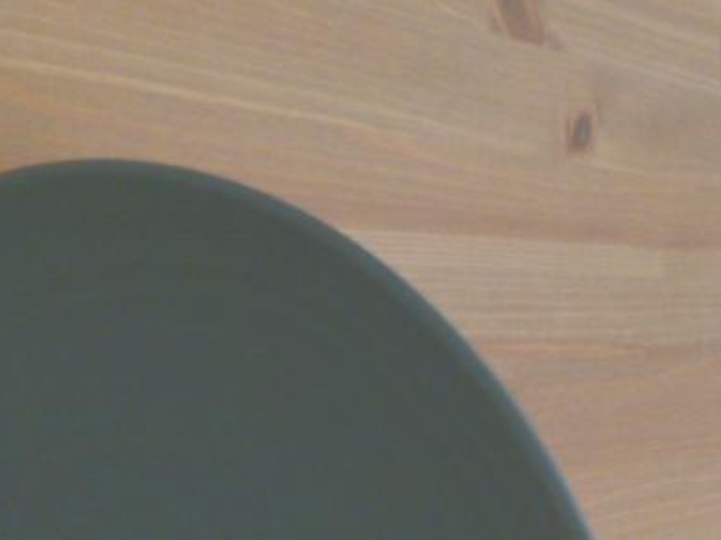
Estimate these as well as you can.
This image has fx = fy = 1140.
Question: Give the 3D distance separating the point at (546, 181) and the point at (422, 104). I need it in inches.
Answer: It's about 3 inches.

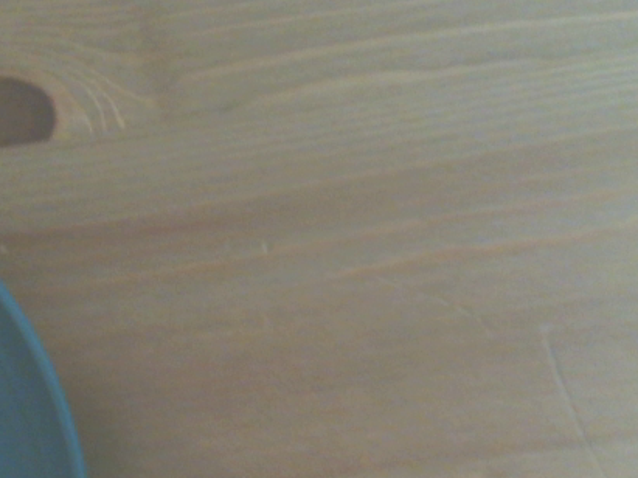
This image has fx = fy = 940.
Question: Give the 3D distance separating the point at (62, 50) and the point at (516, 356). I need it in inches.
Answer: It's about 5 inches.

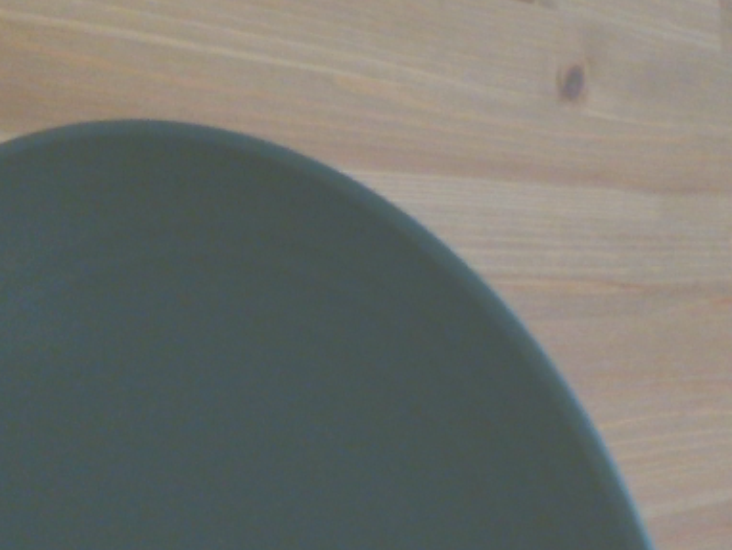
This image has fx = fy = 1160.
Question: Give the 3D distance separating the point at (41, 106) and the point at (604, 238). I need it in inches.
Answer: It's about 10 inches.

